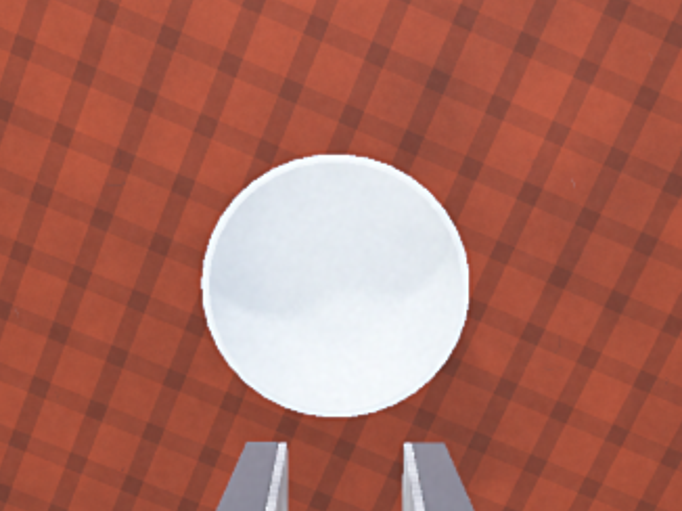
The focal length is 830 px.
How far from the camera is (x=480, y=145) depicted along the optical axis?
0.374 meters

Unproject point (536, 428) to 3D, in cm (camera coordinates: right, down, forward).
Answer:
(9.3, 8.3, 39.4)

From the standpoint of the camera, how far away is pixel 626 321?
1.263 feet

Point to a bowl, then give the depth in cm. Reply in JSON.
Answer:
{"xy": [335, 285], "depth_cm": 38.1}

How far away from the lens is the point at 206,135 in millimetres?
376

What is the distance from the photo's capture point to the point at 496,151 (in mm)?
374

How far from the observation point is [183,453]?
15.76 inches

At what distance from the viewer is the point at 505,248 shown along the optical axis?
381 millimetres

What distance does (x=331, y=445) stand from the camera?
1.306 ft

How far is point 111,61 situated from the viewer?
372 mm
